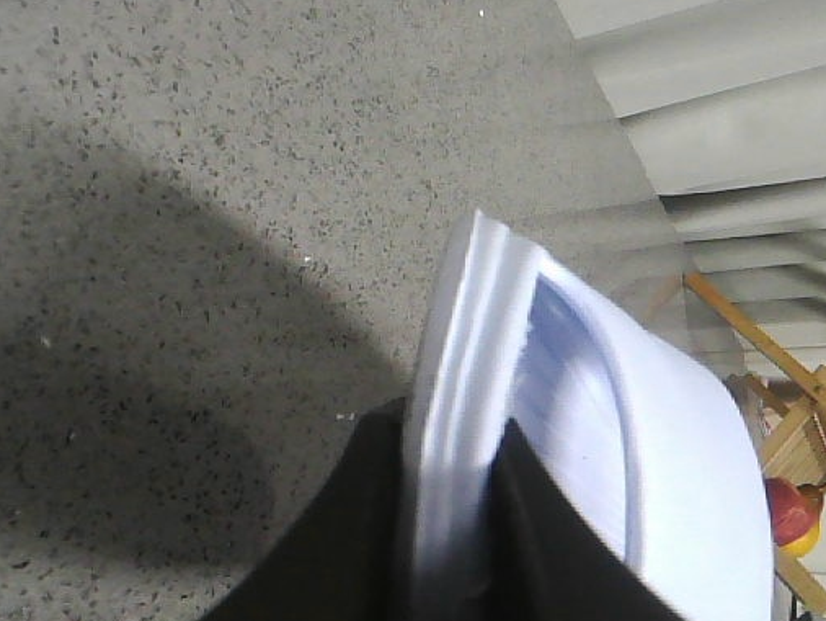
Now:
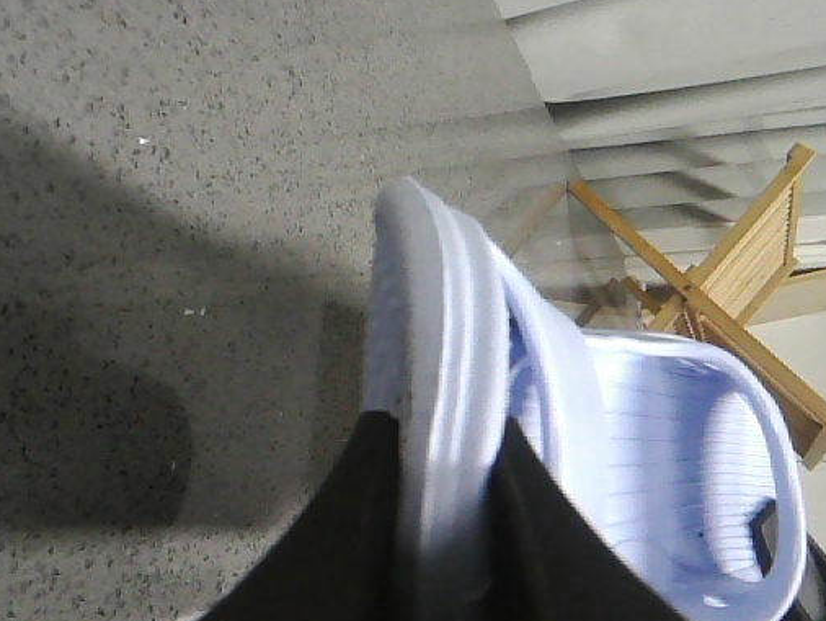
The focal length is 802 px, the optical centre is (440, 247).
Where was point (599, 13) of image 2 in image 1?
[714, 111]
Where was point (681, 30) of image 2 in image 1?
[801, 125]
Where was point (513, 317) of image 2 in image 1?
moved
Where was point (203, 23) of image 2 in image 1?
[356, 149]
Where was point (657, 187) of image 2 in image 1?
[778, 280]
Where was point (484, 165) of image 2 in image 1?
[601, 263]
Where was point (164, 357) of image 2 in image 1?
[319, 460]
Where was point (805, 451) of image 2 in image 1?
out of view
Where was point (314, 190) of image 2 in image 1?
hidden
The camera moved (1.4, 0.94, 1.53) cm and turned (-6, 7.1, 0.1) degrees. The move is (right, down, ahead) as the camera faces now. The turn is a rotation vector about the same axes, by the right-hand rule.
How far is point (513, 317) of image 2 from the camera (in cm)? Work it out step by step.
Match in image 1: it moved, so can't triangulate
Estimated depth ~ 14.7 cm
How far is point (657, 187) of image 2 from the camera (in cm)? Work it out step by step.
Match in image 1: (778, 280)
Lens distortion: small
Without the rotation = (778, 280) rotated by (6, -7.1, -0.1) degrees = (666, 196)
Shift in x = 666 - 657 = 9 px, too small to triangulate
Estimated depth ~ 113.9 cm
